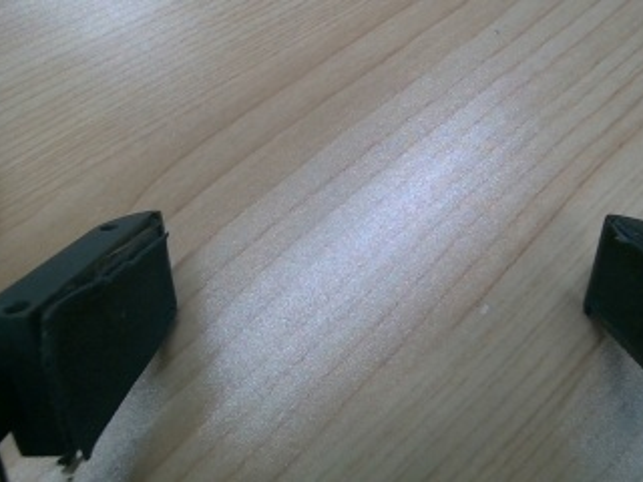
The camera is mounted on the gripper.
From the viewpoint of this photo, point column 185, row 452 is 87 millimeters away.
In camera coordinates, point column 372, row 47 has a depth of 128 millimeters.
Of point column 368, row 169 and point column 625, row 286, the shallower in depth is point column 625, row 286.
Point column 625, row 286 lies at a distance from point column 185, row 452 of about 89 millimeters.
